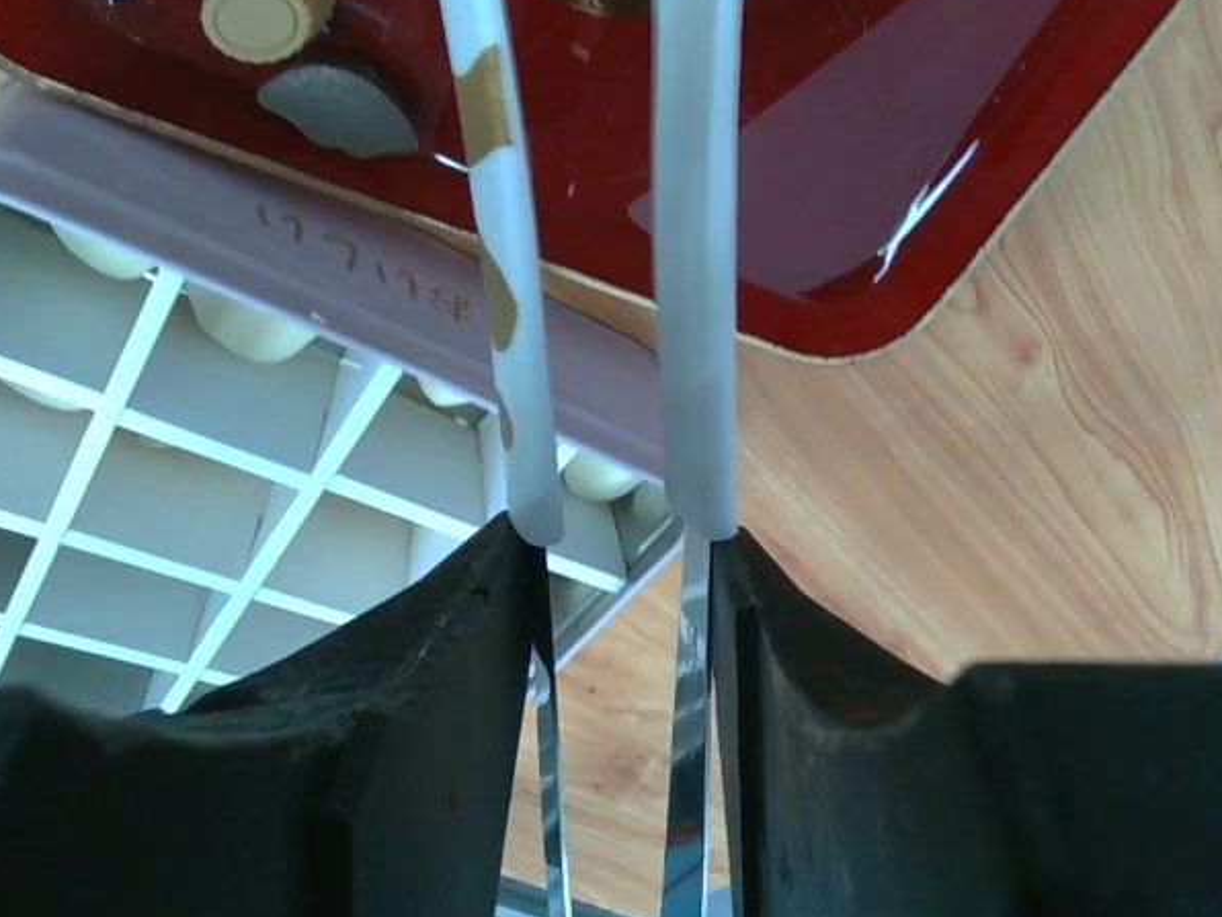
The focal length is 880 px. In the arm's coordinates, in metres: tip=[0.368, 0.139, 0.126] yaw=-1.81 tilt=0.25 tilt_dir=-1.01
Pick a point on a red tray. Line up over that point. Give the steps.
Red tray: at (938, 50)
Going straight down, the gripper lands at: (571, 269)
Gap right in the image ≈ 0.094 m
Gap up in the image ≈ 0.040 m
Image right, in the arm's axes = (cos(yaw), sin(yaw)) = (cos(-1.81), sin(-1.81)) = (-0.237, -0.972)
Image up, in the arm's axes = (-sin(yaw), cos(yaw)) = (0.972, -0.237)
Move = gap right × image right + gap up × image up = 0.094 × (-0.237, -0.972) + 0.040 × (0.972, -0.237) = (0.017, -0.101) m
New position = tip + move = (0.368, 0.139) + (0.017, -0.101) = (0.385, 0.038) m
Length of the move = √(0.017² + (-0.101)²) = 0.102 m
Lined up before moving (within 0.02 m)? 0.102 ≥ 0.02, so no
